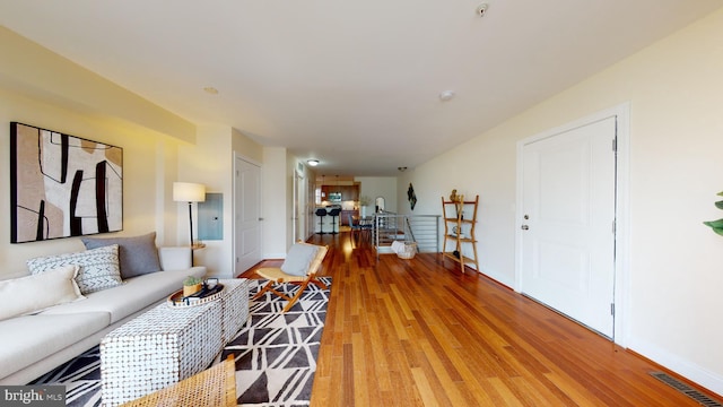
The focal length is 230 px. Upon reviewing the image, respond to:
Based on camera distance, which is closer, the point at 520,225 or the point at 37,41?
the point at 37,41

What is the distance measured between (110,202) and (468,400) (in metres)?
4.10

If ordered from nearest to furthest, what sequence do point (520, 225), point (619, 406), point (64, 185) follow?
point (619, 406) → point (64, 185) → point (520, 225)

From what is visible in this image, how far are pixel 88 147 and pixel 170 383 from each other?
107 inches

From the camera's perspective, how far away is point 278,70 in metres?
2.11

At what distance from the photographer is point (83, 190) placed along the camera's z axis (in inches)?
97.5

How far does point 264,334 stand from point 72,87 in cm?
283

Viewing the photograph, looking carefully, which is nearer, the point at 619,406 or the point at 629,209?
the point at 619,406

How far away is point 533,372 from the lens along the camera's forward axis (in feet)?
5.65

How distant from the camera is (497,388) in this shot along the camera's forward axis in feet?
5.16

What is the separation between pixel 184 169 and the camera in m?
3.69

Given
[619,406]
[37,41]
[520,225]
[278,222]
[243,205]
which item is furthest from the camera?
[278,222]

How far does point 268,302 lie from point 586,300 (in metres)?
3.49

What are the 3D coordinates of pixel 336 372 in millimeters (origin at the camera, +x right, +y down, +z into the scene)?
(-189, 1253, 1715)

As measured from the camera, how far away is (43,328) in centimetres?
153

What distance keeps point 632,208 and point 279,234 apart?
5.16 metres

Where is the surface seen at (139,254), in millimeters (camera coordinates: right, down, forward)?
(-2536, 587, 2641)

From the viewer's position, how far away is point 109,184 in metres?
2.74

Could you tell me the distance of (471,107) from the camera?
9.64 feet

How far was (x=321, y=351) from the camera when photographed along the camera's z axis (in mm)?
1961

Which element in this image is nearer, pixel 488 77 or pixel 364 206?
pixel 488 77

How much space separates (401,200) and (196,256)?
768 centimetres

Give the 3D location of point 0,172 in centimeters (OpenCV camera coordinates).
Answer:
(-300, -26, 192)
